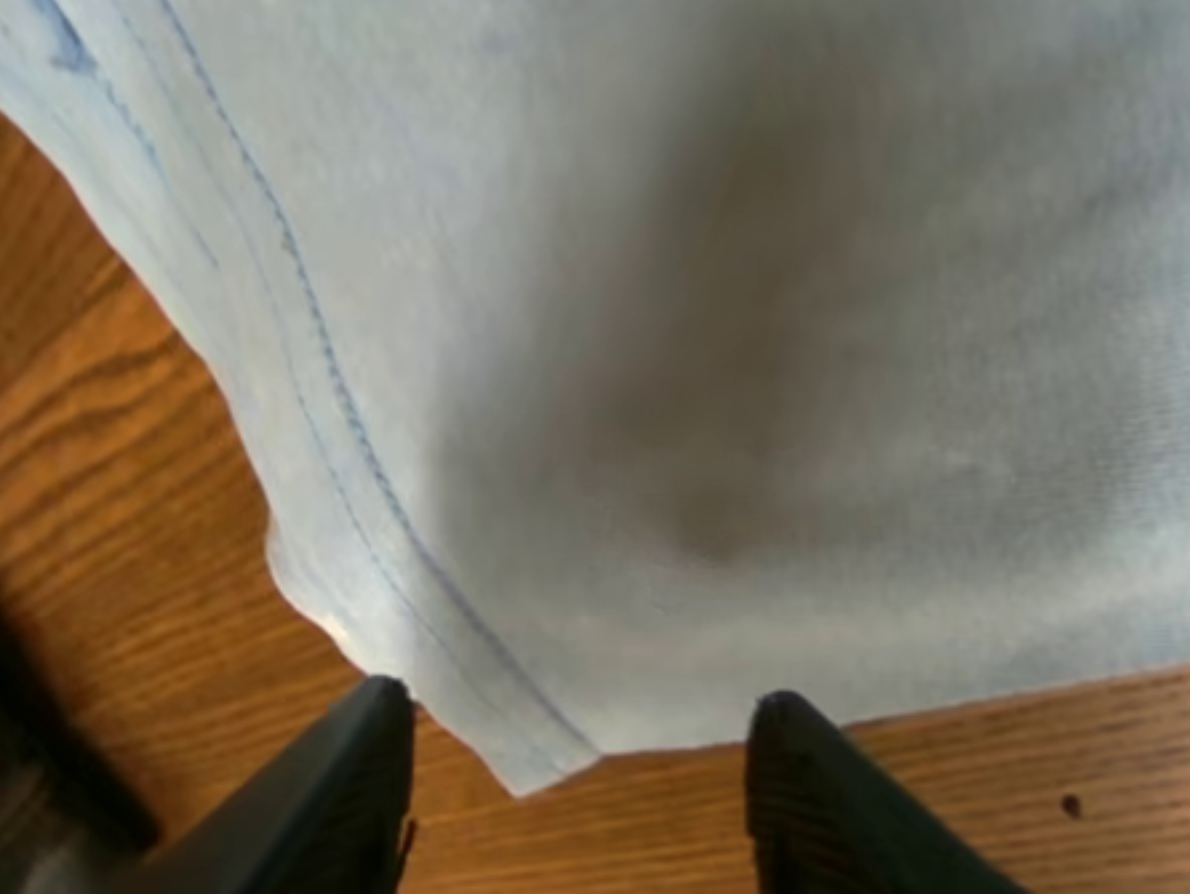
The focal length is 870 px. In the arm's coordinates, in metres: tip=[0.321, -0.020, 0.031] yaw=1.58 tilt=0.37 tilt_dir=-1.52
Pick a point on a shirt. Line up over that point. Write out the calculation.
Shirt: pixel (799, 334)
Spot straight below the gripper: (667, 551)
Offset right in the image ≈ 0.014 m
Offset up in the image ≈ 0.035 m
Image right, in the arm's axes = (cos(yaw), sin(yaw)) = (cos(1.58), sin(1.58)) = (-0.009, 1.000)
Image up, in the arm's axes = (-sin(yaw), cos(yaw)) = (-1.000, -0.009)
Move = offset right * image right + offset up * image up = 0.014 * (-0.009, 1.000) + 0.035 * (-1.000, -0.009) = (-0.035, 0.014) m
Target = tip + move = (0.321, -0.020) + (-0.035, 0.014) = (0.286, -0.006) m
Distance to move = sqrt((-0.035)^2 + 0.014^2) = 0.038 m
Lined up before moving (within 0.02 m)? 0.038 >= 0.02, so no
